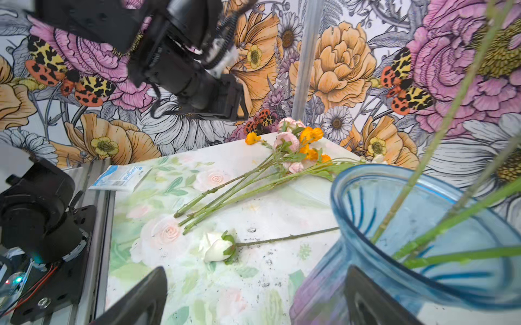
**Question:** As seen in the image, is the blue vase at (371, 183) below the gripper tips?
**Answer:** Nope.

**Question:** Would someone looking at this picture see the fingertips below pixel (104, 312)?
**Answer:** Nope.

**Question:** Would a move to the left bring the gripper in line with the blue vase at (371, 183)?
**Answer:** Nope.

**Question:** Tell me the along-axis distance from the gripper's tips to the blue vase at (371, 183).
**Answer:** Roughly 7.0 cm ahead of the tips.

